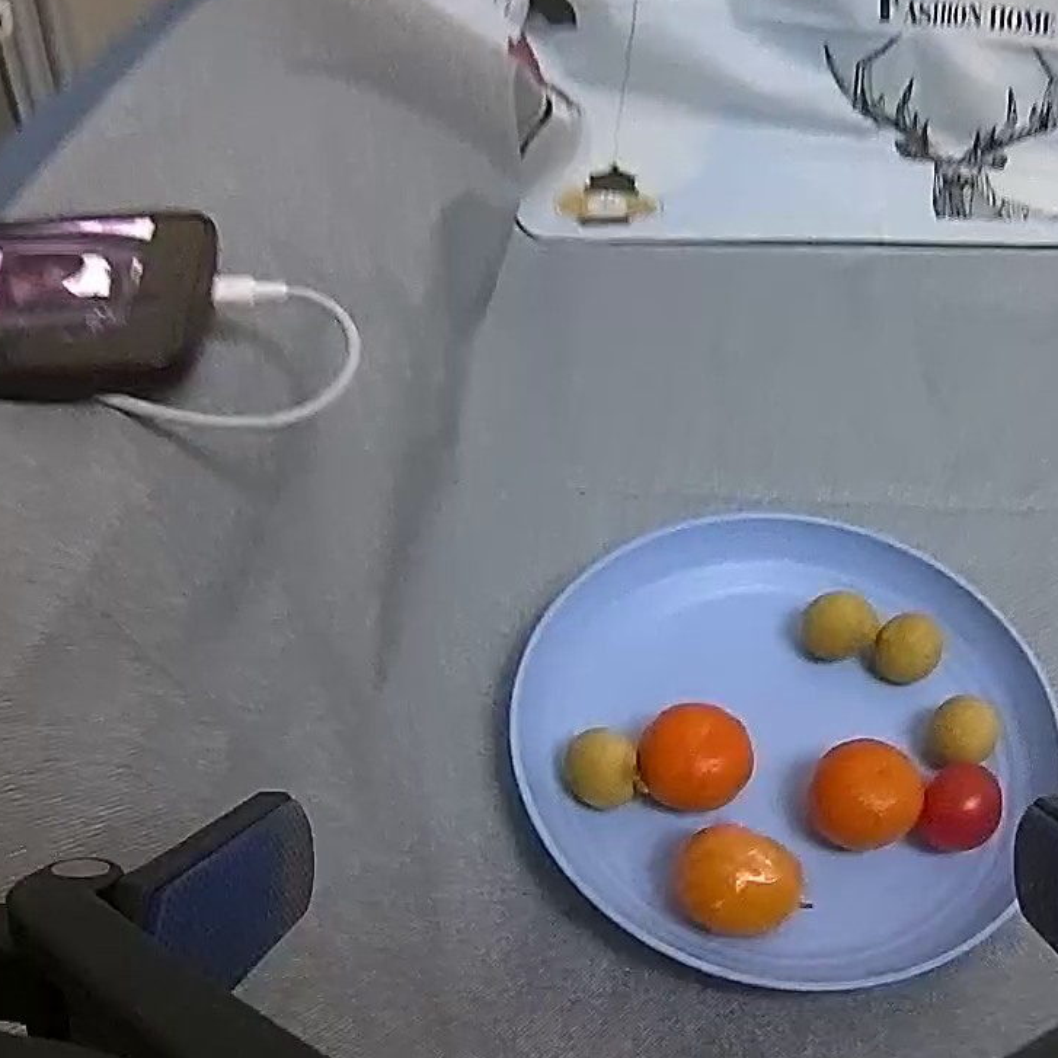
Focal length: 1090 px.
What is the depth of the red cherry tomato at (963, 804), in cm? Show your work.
True span ≈ 3.1 cm
Edge pixels: (951, 851), (975, 764)
Apparent span = sqrt((975 - 951)^2 + (851 - 764)^2) = 90 px
Depth = focal length * true span / apparent span = 1090 * 3.1 / 90 = 37.5 cm
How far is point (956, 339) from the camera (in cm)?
56.9
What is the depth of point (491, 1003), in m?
0.31
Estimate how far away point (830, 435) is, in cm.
51.3
